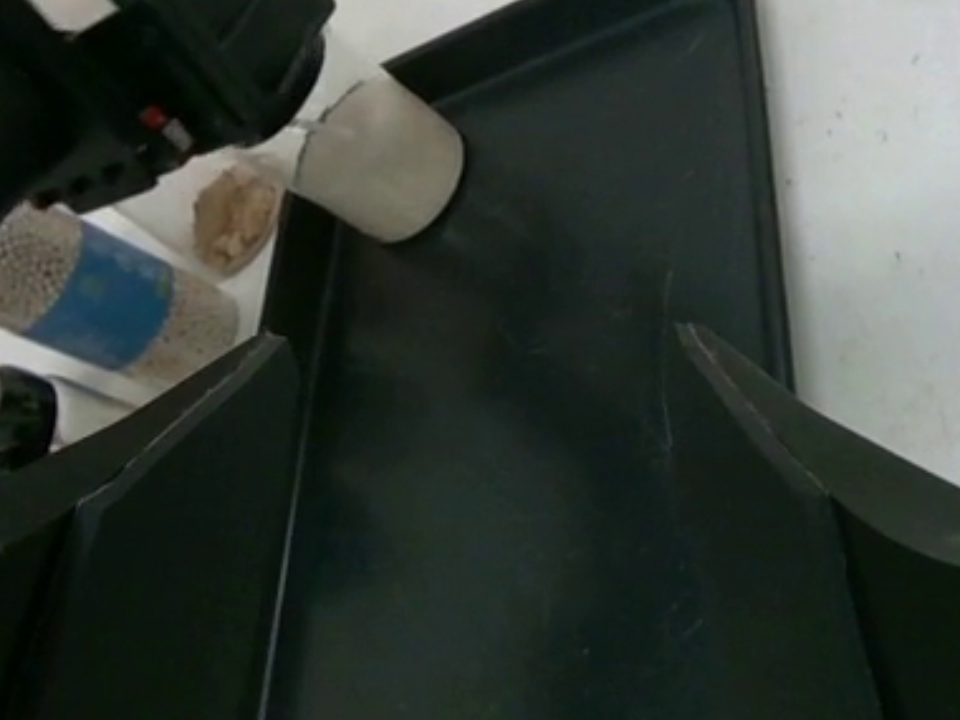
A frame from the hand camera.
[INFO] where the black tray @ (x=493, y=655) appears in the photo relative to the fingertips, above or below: below
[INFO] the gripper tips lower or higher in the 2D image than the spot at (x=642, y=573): higher
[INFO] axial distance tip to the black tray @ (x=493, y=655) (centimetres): 2.0
